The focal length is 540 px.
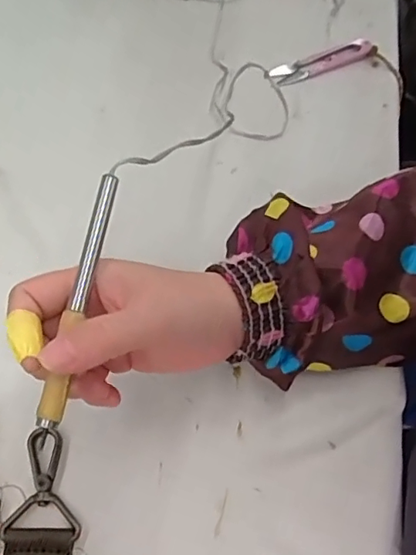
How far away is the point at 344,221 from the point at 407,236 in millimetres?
37

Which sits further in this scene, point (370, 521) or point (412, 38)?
point (412, 38)

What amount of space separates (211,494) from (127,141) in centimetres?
30.1

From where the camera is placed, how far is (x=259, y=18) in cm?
55.6

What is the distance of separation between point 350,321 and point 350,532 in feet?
0.38

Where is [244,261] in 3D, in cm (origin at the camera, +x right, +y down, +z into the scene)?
(2.0, -0.9, 29.6)

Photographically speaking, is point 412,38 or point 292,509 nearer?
point 292,509

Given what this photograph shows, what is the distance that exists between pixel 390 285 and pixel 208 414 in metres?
0.13

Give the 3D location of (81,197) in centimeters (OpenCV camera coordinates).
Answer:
(-10.1, -6.3, 43.1)

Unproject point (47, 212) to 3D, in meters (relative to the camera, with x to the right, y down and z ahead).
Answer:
(-0.124, -0.050, 0.416)

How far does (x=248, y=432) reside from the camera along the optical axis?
319mm

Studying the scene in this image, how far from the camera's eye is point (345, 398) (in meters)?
0.33

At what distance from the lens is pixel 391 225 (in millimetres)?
326

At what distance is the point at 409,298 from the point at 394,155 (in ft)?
0.62

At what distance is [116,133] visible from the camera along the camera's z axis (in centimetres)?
48.1

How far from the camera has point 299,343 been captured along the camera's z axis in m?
0.30

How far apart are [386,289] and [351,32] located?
1.120 ft

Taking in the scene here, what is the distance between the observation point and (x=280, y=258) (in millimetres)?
296

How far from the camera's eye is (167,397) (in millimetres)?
334

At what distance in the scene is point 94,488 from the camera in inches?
11.53

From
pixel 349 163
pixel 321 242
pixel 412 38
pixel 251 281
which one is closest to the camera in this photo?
pixel 251 281

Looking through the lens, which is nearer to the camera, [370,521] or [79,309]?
[79,309]

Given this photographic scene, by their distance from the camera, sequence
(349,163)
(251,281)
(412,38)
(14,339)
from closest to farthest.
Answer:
1. (14,339)
2. (251,281)
3. (349,163)
4. (412,38)
